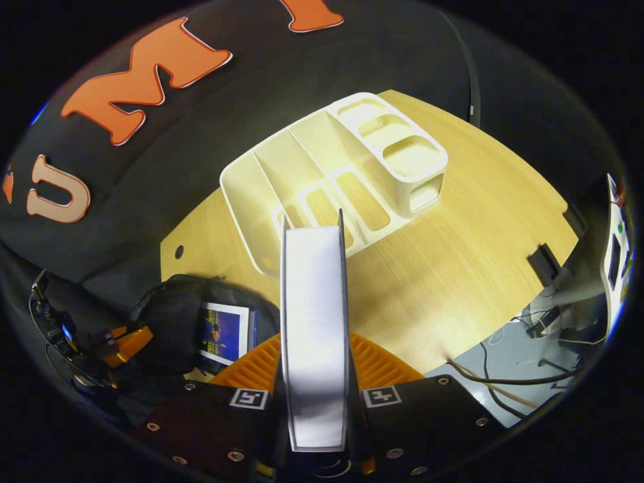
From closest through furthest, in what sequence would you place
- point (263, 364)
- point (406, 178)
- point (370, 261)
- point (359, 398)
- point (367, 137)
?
point (359, 398), point (263, 364), point (406, 178), point (367, 137), point (370, 261)

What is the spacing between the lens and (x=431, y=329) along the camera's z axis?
11.04 inches

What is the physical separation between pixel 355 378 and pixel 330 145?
1.423ft

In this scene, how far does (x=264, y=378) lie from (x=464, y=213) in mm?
392

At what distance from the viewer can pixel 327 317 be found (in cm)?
10.0

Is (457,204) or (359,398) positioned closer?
(359,398)

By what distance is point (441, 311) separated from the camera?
0.284 m

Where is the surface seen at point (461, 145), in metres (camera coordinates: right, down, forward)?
(0.328, -0.255, 0.373)

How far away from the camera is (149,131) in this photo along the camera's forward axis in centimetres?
32.0

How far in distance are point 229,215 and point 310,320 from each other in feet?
1.826

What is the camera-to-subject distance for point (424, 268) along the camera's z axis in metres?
0.322

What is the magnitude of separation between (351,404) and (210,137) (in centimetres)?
62.7

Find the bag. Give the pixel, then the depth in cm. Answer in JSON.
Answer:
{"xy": [174, 322], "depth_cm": 30.0}

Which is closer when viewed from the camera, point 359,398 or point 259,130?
point 359,398

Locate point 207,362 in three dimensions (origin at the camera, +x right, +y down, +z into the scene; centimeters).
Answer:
(-25.9, 31.5, 36.8)

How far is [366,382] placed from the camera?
0.248 feet

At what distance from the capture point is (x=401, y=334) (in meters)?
0.298

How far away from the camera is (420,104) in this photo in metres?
0.476
